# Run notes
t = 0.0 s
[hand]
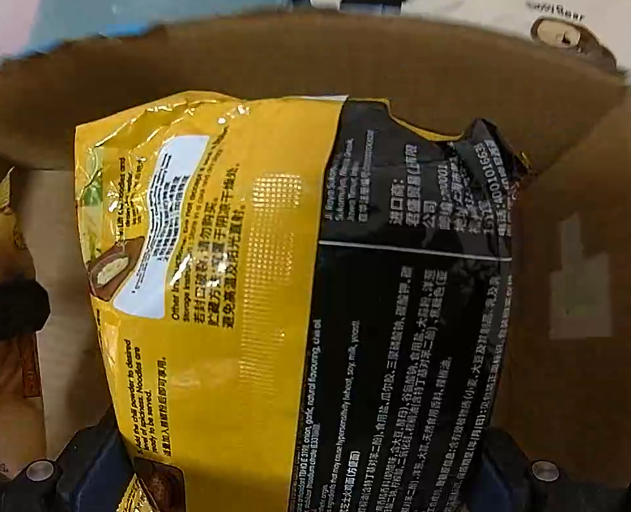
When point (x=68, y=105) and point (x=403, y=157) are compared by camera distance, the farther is point (x=68, y=105).
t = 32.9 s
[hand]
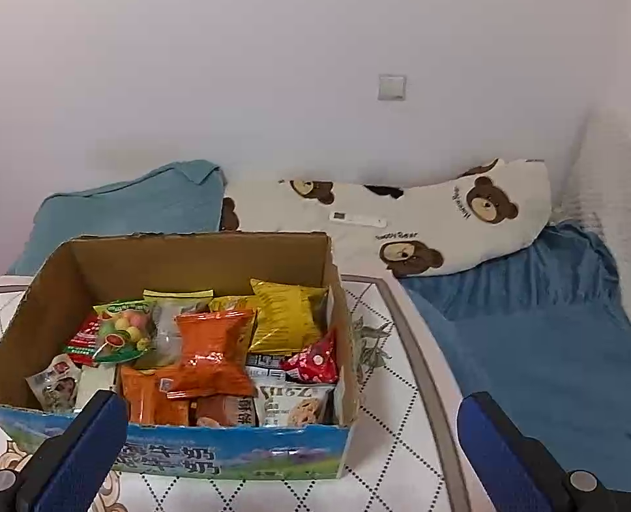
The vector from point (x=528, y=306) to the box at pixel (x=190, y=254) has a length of 879mm.
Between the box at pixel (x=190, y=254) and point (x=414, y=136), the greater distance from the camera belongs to point (x=414, y=136).
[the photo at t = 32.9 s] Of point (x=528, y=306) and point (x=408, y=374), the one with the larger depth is point (x=528, y=306).
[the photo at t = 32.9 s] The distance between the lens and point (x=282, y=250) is 471mm.
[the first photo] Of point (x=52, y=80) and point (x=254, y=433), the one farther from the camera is point (x=52, y=80).
